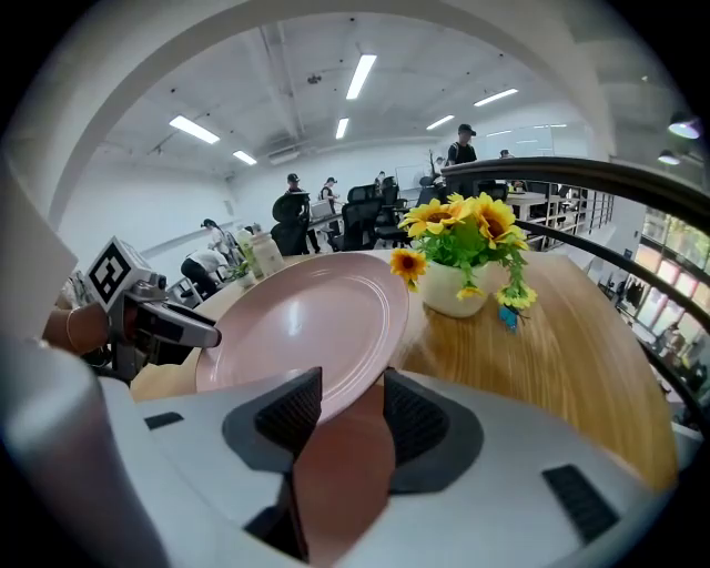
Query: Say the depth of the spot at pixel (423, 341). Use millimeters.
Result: Roughly 209 millimeters from the viewpoint.
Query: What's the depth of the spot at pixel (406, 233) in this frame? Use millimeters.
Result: Its depth is about 1830 millimeters.
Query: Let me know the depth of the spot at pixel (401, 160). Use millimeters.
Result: The camera is 4255 millimeters from the spot at pixel (401, 160).
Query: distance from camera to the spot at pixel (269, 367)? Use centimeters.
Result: Maybe 17.4 centimeters.
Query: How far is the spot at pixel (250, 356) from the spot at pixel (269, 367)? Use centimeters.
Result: About 3.5 centimeters apart.
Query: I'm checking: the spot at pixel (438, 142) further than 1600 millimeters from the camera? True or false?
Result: true
